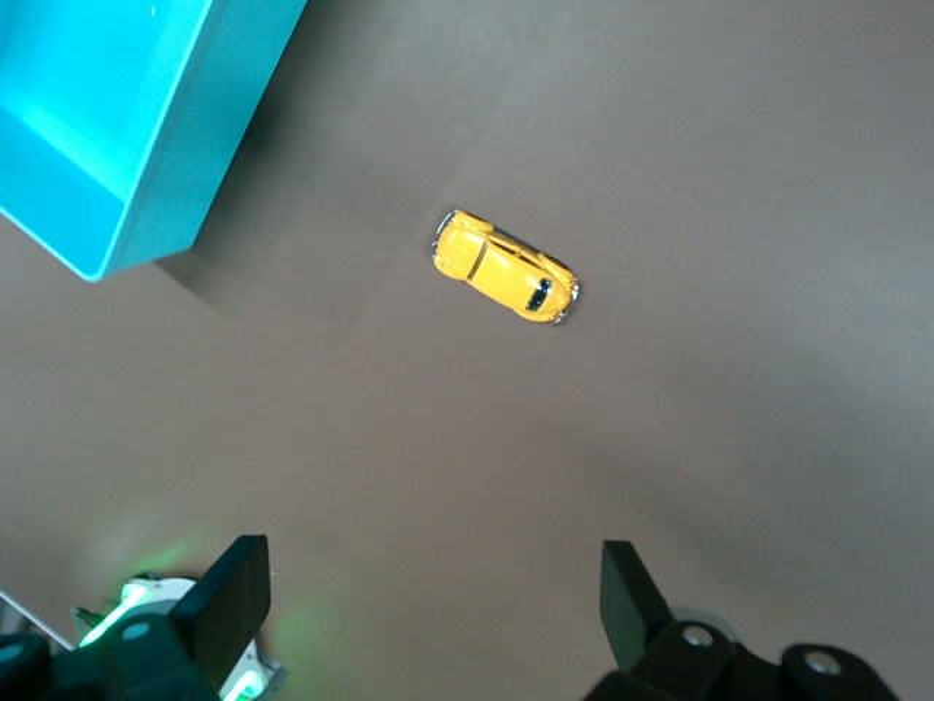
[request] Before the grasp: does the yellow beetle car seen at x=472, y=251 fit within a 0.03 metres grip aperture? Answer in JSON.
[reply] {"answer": false}
